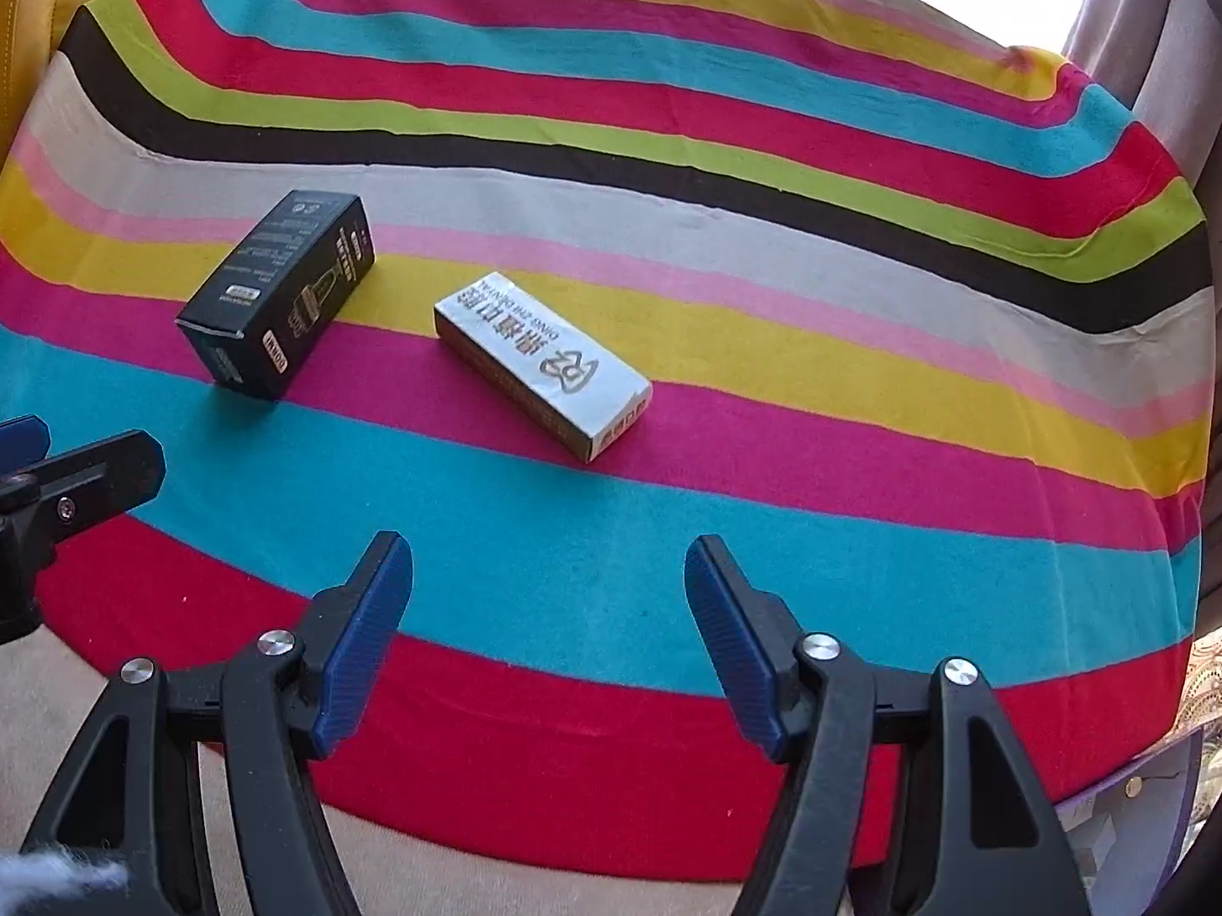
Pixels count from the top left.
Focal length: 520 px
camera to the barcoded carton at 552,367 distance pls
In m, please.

0.169

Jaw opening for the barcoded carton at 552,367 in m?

0.033

